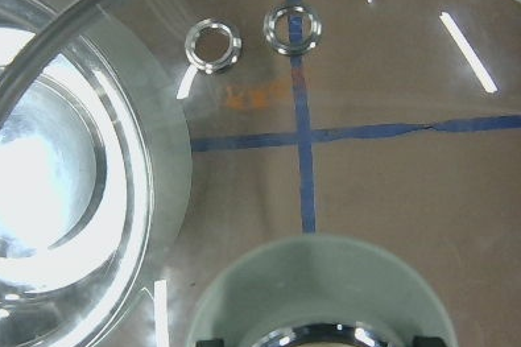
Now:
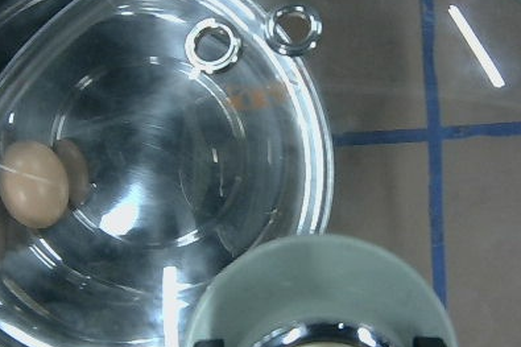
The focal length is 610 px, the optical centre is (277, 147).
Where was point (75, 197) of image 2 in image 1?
out of view
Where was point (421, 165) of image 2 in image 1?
[292, 168]
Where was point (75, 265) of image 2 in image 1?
out of view
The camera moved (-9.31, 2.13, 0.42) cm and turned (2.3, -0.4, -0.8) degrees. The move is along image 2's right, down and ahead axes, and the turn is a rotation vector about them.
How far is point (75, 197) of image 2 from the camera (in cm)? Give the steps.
In image 1: out of view, so can't triangulate
Depth ≈ 41.0 cm
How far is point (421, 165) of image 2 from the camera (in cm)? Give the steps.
In image 1: (292, 168)
Lens distortion: small
With the camera's turn undone = (292, 168) rotated by (-2.3, 0.4, 0.8) degrees = (296, 193)
Shift in x = 296 - 421 = -125 px
Pixels from centre = 296 - 277 = 19 px
Depth = (focal length · move right - pixels from centre · move ahead) / shift = (610 · (-9.31) - 19 · 0.42) / (-125) = (-5679.1 - 7.98) / (-125) = -5687.08 / (-125) = 45.5 cm
